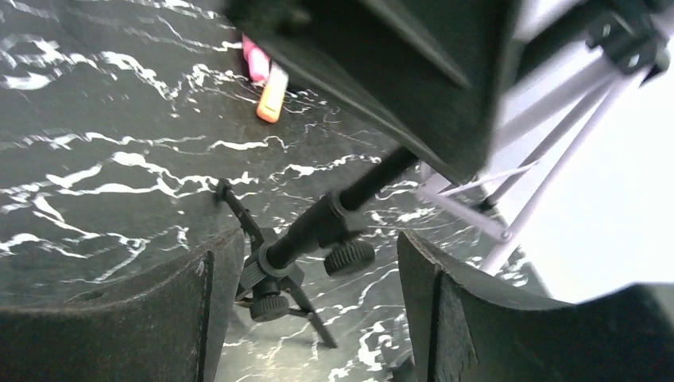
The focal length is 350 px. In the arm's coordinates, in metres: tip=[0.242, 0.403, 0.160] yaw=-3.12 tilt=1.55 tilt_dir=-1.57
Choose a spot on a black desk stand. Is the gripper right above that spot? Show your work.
Black desk stand: pixel (331, 224)
Going straight down, the gripper lands at: (319, 235)
Offset right in the picture ≈ 0.001 m
Offset up in the picture ≈ 0.000 m
Picture right, in the arm's axes = (cos(yaw), sin(yaw)) = (cos(-3.12), sin(-3.12)) = (-1.000, -0.022)
Picture up, in the arm's axes = (-sin(yaw), cos(yaw)) = (0.022, -1.000)
Move = offset right × picture right + offset up × picture up = 0.001 × (-1.000, -0.022) + 0.000 × (0.022, -1.000) = (-0.001, 0.000) m
New position = tip + move = (0.242, 0.403) + (-0.001, 0.000) = (0.241, 0.403) m
Length of the move = √((-0.001)² + 0.000²) = 0.001 m
Lined up (within 0.02 m)? 0.001 < 0.02, so yes
